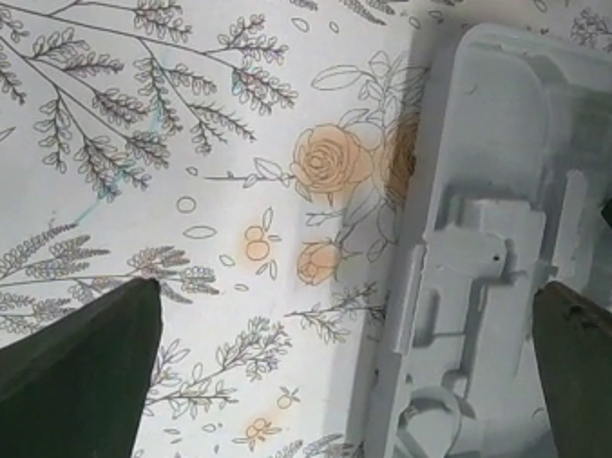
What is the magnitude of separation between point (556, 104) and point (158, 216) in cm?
17.7

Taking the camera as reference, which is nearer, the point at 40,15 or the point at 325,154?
the point at 40,15

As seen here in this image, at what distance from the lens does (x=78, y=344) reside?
0.11 meters

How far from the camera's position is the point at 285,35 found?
0.24 metres

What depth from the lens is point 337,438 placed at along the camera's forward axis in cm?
29.6

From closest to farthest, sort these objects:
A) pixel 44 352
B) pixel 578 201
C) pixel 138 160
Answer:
pixel 44 352
pixel 138 160
pixel 578 201

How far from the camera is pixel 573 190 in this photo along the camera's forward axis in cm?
30.9

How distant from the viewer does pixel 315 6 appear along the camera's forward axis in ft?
0.81

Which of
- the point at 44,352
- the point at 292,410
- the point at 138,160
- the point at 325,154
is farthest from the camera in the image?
the point at 292,410

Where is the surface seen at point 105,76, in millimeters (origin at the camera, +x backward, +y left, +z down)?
(-225, 62, -48)

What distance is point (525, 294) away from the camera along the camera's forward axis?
0.30 metres

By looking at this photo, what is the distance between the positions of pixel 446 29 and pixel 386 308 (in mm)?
115

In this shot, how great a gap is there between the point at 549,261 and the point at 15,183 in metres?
0.22

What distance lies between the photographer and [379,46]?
261mm

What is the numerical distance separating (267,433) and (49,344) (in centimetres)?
18.5

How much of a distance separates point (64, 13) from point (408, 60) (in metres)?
0.12

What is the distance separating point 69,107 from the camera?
22.3 cm

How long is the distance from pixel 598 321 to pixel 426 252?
0.542 feet

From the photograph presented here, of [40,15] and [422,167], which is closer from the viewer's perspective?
[40,15]

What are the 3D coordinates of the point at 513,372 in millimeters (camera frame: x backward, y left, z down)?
(-316, -94, 65)

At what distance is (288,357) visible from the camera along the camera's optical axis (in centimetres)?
27.7

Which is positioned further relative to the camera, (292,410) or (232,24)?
(292,410)

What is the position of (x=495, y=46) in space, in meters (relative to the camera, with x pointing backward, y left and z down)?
(-0.277, -0.077, -0.074)
